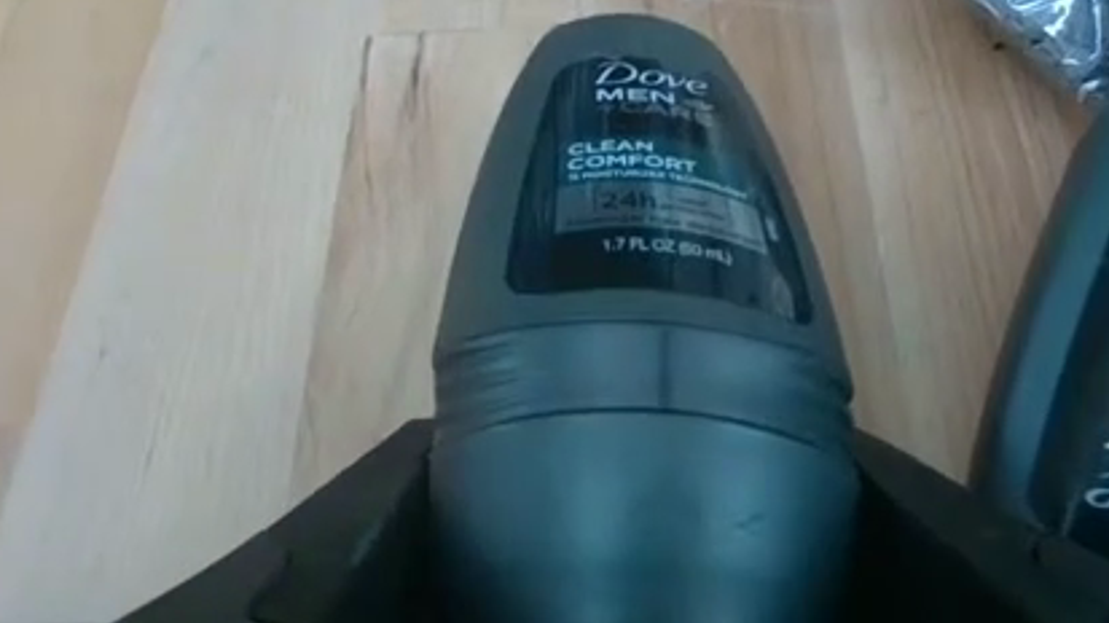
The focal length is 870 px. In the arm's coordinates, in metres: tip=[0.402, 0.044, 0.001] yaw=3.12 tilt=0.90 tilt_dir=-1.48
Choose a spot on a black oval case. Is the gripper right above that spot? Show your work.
Black oval case: pixel (648, 299)
Where the gripper would land: (636, 457)
Error right in the image ≈ 0.004 m
Error up in the image ≈ 0.005 m
Image right, in the arm's axes = (cos(yaw), sin(yaw)) = (cos(3.12), sin(3.12)) = (-1.000, 0.022)
Image up, in the arm's axes = (-sin(yaw), cos(yaw)) = (-0.022, -1.000)
Move = error right * image right + error up * image up = 0.004 * (-1.000, 0.022) + 0.005 * (-0.022, -1.000) = (-0.004, -0.005) m
New position = tip + move = (0.402, 0.044) + (-0.004, -0.005) = (0.398, 0.039) m
Length of the move = sqrt((-0.004)^2 + (-0.005)^2) = 0.006 m
Lined up (within 0.02 m)? 0.006 < 0.02, so yes
